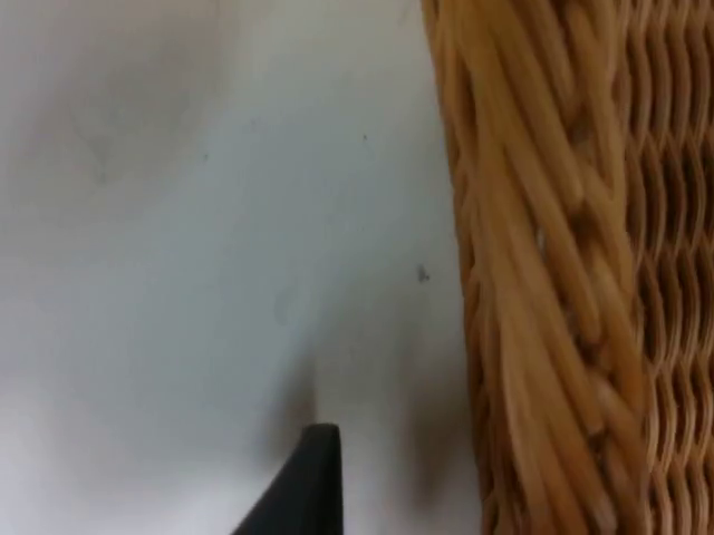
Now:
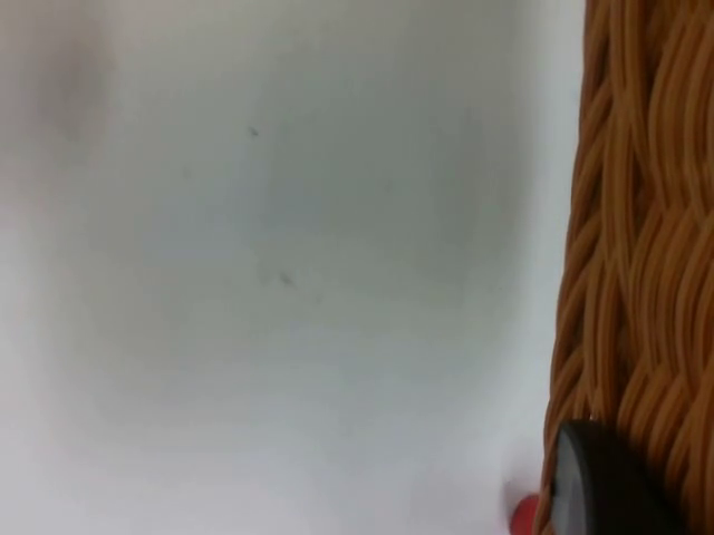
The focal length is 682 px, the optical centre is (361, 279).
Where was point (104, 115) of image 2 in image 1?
[175, 143]
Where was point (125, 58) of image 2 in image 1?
[256, 57]
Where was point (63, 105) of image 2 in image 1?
[103, 96]
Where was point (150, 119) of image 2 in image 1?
[256, 181]
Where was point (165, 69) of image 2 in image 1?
[320, 103]
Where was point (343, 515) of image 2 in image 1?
out of view
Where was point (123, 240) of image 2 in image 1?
[112, 387]
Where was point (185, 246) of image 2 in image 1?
[226, 433]
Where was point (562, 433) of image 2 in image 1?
on the gripper
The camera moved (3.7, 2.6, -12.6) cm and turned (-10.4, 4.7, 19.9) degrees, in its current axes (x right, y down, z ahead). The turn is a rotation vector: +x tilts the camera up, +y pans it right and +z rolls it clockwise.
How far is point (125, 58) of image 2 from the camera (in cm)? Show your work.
Same point in image 1: (256, 57)
Lens distortion: small
Without the rotation = (256, 57) rotated by (10.4, -4.7, -19.9) degrees = (89, -28)
Shift in y = -28 - 58 = -86 px
Pixels from centre = -28 - 279 = -307 px
Depth = (focal length * move down - pixels from centre * move ahead) / shift = (682 * 2.6 - (-307) * (-12.6)) / (-86) = (1773.2 - 3868.2) / (-86) = -2095 / (-86) = 24.4 cm
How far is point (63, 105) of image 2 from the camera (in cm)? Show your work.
Same point in image 1: (103, 96)
Lens distortion: small
Without the rotation = (103, 96) rotated by (10.4, -4.7, -19.9) degrees = (-54, 69)
Shift in x = -54 - 63 = -117 px
Pixels from centre = -54 - 361 = -415 px
Depth = (focal length * move right - pixels from centre * move ahead) / shift = (682 * 3.7 - (-415) * (-12.6)) / (-117) = (2523.4 - 5229) / (-117) = -2705.6 / (-117) = 23.1 cm
